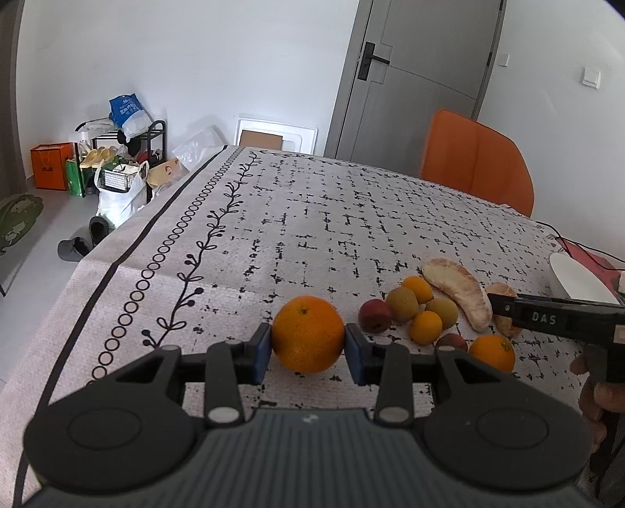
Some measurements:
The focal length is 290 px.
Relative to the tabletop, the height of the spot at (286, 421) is 9.1 cm.
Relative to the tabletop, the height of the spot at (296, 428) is 9.2 cm.
